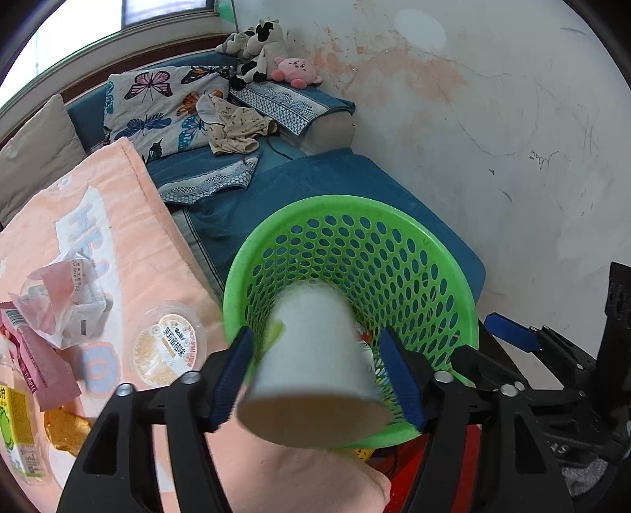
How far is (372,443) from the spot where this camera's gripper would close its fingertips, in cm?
11.5

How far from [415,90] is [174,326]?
0.875m

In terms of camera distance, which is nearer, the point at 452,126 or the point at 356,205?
the point at 356,205

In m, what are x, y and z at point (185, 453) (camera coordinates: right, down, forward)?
(-0.033, 0.047, 0.042)

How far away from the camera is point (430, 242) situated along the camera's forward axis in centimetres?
28.2

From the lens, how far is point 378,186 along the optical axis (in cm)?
80.3

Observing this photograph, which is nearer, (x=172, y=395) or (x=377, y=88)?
(x=172, y=395)

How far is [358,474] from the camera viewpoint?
139 mm

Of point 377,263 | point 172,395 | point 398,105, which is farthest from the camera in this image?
point 398,105

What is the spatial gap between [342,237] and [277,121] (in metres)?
0.740

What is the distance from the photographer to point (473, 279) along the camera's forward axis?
659mm

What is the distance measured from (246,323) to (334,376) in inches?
5.22

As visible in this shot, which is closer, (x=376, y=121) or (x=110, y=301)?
(x=110, y=301)

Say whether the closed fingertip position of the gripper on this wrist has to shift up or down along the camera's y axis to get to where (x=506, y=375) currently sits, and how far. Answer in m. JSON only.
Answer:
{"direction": "down", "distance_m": 0.023}

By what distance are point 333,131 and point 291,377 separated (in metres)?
0.906

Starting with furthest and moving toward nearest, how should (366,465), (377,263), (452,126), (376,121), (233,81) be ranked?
(233,81) → (376,121) → (452,126) → (377,263) → (366,465)

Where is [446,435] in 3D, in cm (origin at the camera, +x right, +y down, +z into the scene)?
(3.6, 4.6, 4.8)

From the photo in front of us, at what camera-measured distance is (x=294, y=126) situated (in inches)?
30.16

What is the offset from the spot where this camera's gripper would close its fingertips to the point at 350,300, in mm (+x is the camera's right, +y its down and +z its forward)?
(65, 24, 308)

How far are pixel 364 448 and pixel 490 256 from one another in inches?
31.80

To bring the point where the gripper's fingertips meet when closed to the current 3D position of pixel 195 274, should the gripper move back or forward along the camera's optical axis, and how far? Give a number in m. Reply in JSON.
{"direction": "forward", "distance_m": 0.080}

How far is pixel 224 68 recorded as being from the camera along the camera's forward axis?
78.7 centimetres

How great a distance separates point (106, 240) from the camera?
0.675ft

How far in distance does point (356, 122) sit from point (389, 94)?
199 mm

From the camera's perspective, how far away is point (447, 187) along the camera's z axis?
2.318 ft

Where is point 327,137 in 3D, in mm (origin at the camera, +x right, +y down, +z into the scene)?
(47, -481, 805)

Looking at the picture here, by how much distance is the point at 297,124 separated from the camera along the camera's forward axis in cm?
76.0
